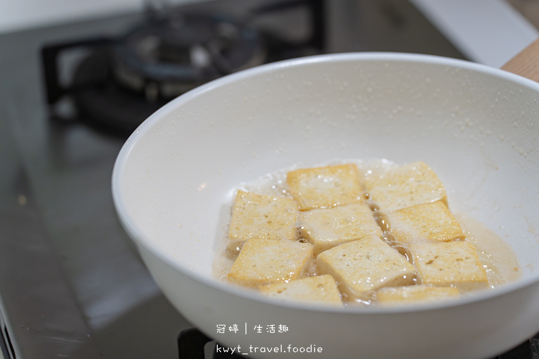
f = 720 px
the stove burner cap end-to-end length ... 14.9 cm
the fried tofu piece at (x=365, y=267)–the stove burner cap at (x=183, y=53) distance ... 38.4 cm
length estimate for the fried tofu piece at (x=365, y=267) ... 5.5 cm
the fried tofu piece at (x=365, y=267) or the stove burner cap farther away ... the stove burner cap
